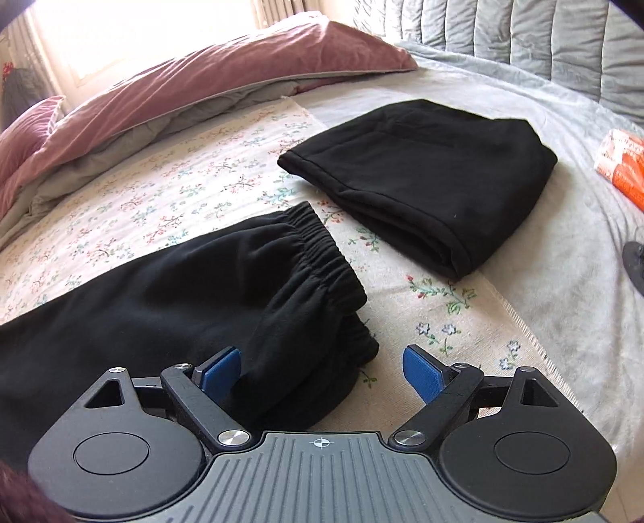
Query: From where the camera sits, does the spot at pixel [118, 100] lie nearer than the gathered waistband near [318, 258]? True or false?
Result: false
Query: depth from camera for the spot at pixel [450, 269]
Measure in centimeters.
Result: The depth is 20.0 cm.
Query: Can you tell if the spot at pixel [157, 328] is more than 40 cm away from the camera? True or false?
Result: false
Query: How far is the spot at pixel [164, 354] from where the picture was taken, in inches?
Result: Roughly 7.1 in from the viewpoint.
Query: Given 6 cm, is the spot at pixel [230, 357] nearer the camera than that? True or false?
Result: false
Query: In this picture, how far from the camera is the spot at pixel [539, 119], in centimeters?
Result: Close to 39.6 cm.
